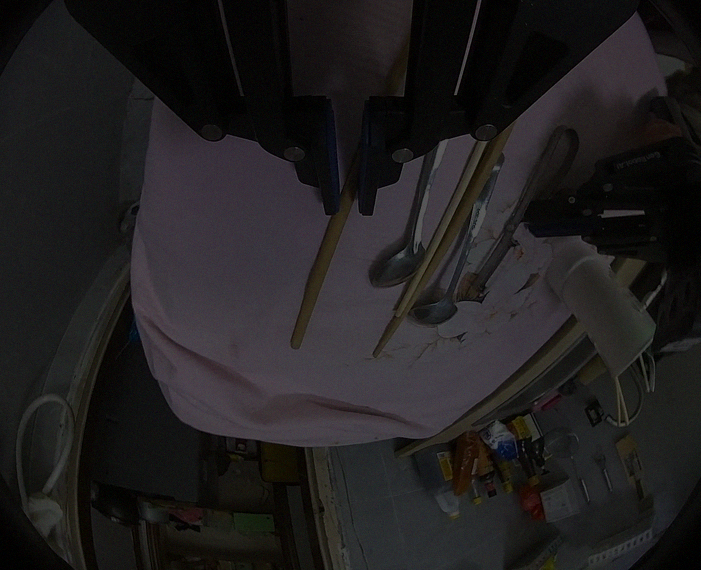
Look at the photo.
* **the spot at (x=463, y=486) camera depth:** 54 centimeters
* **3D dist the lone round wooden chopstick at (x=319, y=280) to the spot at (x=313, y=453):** 66 centimeters
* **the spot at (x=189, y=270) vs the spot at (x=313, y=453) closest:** The spot at (x=189, y=270)
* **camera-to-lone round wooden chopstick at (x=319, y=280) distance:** 17 centimeters
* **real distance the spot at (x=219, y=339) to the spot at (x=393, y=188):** 16 centimeters
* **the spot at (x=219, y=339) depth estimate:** 18 centimeters
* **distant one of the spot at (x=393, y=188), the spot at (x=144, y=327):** The spot at (x=144, y=327)
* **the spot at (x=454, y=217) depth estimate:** 16 centimeters
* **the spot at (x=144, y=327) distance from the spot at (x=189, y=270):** 8 centimeters
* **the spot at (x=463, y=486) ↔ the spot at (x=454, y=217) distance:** 78 centimeters
